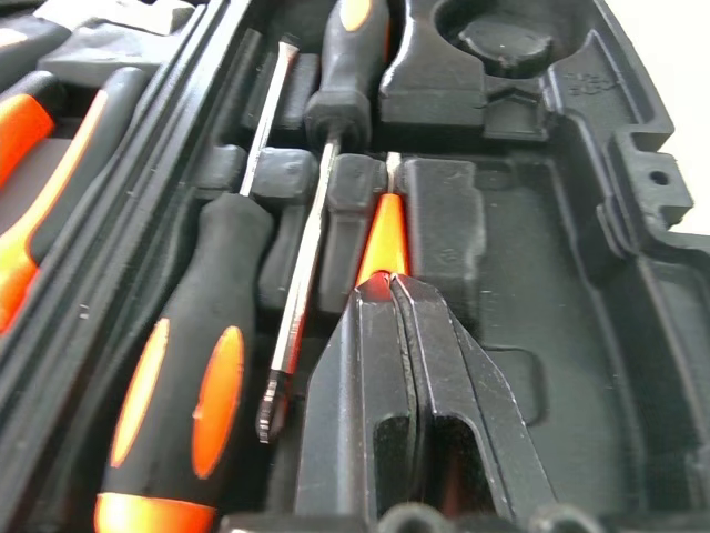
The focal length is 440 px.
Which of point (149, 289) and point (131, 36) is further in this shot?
point (131, 36)

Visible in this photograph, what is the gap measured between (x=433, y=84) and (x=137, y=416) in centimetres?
12.6

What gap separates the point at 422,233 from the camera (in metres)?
0.110

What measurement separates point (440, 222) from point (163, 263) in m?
0.071

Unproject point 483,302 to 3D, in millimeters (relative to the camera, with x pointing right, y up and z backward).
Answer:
(35, -9, -118)

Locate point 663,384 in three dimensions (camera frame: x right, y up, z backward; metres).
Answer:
(0.066, -0.025, -0.092)

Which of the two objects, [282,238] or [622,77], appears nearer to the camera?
[282,238]

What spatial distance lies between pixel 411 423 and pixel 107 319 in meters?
0.073

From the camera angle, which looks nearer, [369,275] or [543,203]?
[369,275]

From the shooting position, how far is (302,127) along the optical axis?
0.484ft

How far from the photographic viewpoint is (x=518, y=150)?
0.472 feet

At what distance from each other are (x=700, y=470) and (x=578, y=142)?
90 mm

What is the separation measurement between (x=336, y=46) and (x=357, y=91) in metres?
0.028

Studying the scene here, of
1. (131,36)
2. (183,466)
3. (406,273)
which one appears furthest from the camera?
(131,36)

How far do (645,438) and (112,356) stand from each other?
0.392 ft

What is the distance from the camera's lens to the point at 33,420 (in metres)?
0.085

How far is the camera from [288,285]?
0.110 metres

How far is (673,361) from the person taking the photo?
0.294 feet

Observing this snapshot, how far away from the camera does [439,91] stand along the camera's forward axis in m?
0.143

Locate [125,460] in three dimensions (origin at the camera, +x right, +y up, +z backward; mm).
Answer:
(-42, -36, -82)

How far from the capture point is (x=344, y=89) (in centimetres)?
14.3

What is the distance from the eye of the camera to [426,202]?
0.116 meters

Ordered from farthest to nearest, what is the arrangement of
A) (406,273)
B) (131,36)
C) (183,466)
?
(131,36)
(406,273)
(183,466)
